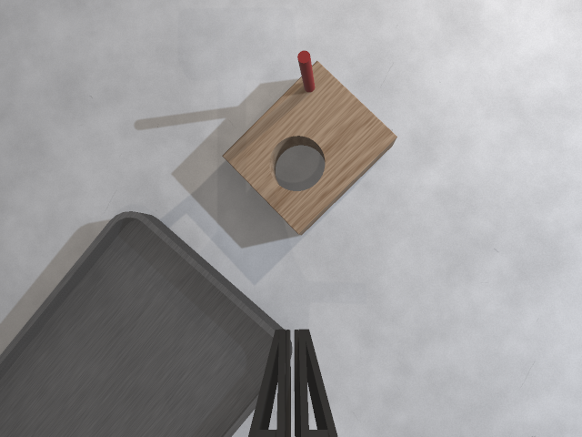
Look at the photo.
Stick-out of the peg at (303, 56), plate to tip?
Roughly 4.9 cm

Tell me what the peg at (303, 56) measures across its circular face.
Roughly 0.8 cm

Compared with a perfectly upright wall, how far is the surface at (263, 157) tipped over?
Roughly 90°

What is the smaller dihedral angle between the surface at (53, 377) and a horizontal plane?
Roughly 0°

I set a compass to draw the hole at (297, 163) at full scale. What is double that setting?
Roughly 3.9 cm

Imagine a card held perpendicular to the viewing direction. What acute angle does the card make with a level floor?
Roughly 7°

